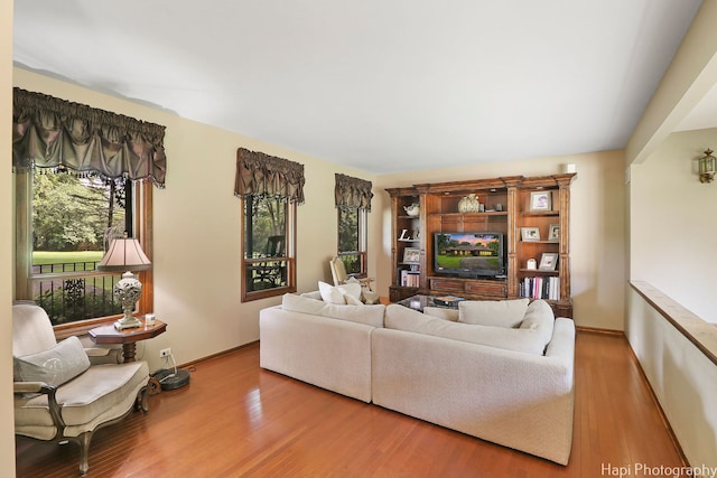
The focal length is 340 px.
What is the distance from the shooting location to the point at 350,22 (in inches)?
76.2

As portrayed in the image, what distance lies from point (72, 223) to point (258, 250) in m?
1.93

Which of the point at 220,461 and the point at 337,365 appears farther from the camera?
the point at 337,365

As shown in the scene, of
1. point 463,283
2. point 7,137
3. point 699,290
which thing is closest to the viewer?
point 7,137

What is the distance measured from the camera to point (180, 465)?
2.02 m

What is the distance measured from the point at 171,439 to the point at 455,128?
379 centimetres

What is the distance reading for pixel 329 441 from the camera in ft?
7.36

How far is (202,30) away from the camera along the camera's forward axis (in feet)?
6.60

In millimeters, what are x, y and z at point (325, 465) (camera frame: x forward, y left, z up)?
(2016, 197, -1346)

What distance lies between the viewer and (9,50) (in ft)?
3.50

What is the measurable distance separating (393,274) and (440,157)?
2.26 metres

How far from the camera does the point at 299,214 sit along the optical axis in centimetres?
487

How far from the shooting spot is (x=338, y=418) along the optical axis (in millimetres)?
2533

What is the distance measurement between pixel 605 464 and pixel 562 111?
2.89 metres

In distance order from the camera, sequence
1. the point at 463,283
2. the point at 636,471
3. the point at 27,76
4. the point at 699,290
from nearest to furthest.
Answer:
the point at 636,471, the point at 27,76, the point at 699,290, the point at 463,283

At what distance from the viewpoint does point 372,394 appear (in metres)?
2.71

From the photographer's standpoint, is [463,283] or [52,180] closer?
[52,180]

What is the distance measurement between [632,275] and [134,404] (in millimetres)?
5187

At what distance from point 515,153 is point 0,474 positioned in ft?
18.1

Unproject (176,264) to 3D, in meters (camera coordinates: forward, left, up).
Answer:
(3.43, 1.84, -0.26)

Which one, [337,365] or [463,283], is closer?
[337,365]

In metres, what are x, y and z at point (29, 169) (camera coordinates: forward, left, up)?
(2.47, 2.39, 0.51)

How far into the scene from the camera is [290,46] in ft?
7.13
